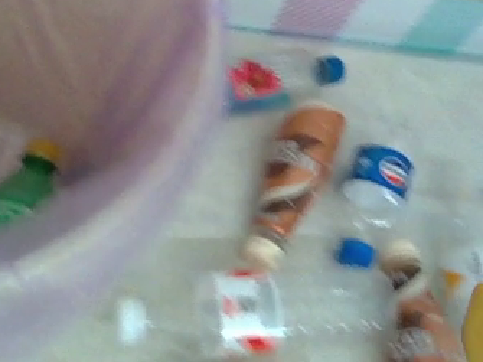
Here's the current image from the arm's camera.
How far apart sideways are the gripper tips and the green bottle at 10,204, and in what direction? left by 12.2 cm
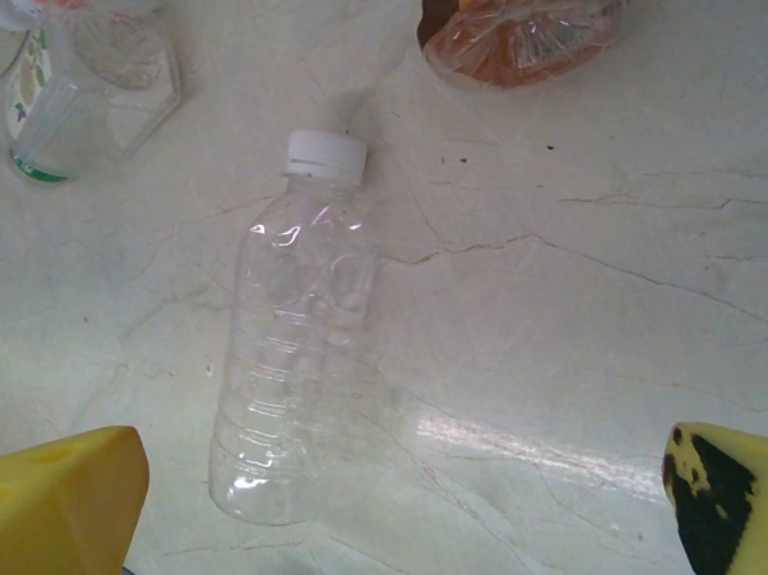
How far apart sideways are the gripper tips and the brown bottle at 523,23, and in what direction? right by 3.3 cm
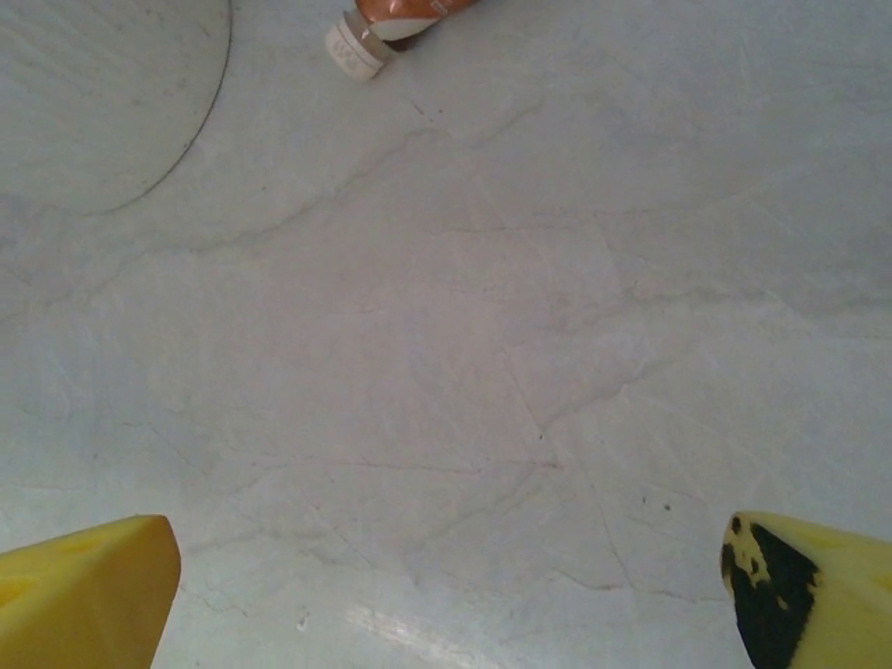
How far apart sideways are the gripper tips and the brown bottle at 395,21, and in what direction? left by 2.5 cm
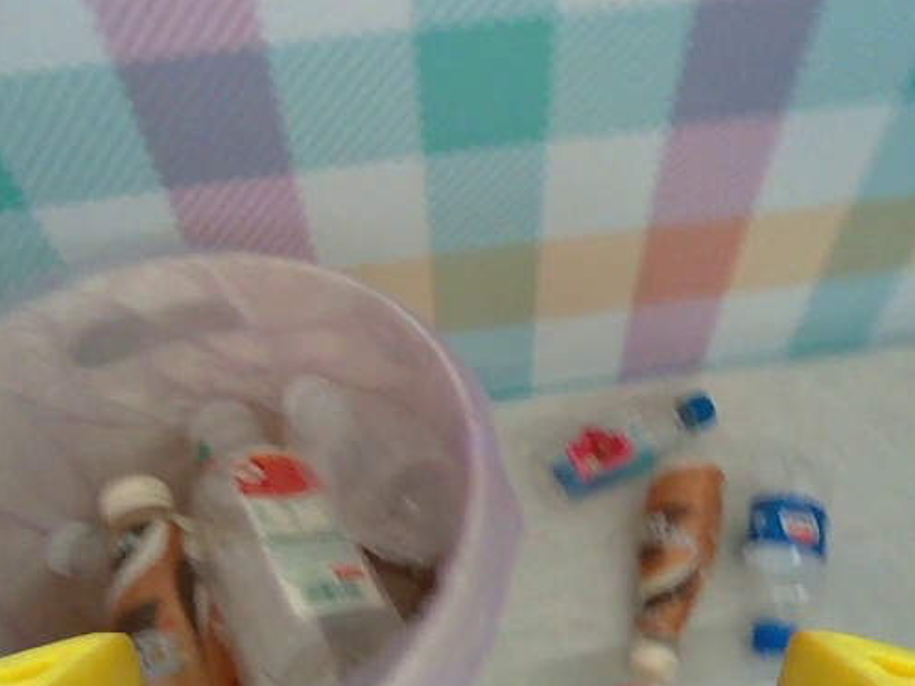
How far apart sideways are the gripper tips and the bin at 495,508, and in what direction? right by 1.6 cm
